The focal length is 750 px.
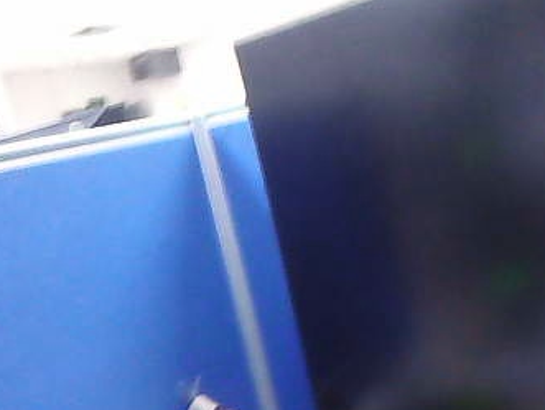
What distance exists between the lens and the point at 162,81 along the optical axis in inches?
180.66

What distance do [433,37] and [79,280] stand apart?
45.7 cm

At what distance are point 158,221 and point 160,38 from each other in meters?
3.90

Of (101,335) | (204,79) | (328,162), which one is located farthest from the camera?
(204,79)

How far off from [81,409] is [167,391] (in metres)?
0.10

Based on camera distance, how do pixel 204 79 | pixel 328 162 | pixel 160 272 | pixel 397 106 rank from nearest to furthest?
pixel 397 106 → pixel 328 162 → pixel 160 272 → pixel 204 79

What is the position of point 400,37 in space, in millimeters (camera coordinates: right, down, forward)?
(89, -117, 521)

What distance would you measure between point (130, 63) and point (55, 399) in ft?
12.80

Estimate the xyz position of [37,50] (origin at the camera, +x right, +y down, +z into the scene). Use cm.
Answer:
(-122.5, -80.7, 412.8)

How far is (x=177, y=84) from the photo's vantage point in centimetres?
466.5

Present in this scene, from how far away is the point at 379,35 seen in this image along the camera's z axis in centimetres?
53.3

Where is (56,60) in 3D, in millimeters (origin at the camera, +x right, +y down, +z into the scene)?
(-1146, -771, 4200)

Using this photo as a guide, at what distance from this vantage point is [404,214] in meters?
0.55

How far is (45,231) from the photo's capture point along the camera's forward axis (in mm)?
767

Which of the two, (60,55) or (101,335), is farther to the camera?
(60,55)

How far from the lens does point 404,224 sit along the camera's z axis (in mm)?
555

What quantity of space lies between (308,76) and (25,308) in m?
0.37

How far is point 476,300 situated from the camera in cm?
52.5

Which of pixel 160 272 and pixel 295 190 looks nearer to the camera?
pixel 295 190

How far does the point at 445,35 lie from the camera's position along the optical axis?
1.625 ft

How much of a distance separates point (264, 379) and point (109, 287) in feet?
0.81

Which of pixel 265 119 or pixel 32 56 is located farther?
pixel 32 56

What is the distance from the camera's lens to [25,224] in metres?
0.75
